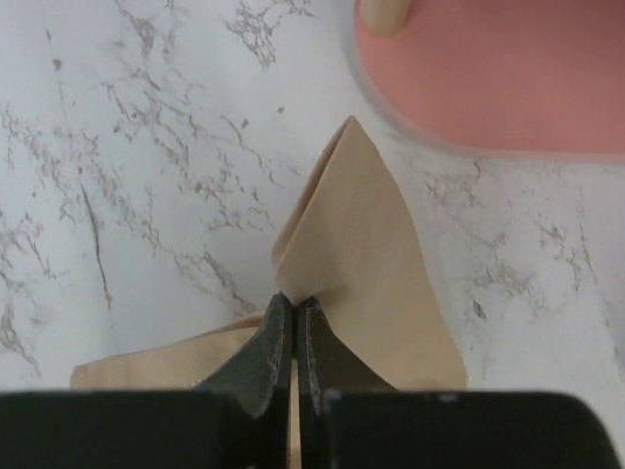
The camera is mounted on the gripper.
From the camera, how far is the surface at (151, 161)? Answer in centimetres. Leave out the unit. 32.0
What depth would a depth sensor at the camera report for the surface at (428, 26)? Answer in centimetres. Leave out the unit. 30.0
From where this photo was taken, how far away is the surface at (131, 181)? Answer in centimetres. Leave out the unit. 31.9
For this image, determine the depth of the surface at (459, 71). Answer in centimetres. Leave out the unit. 29.5
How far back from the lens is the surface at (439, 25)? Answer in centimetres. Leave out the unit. 30.0
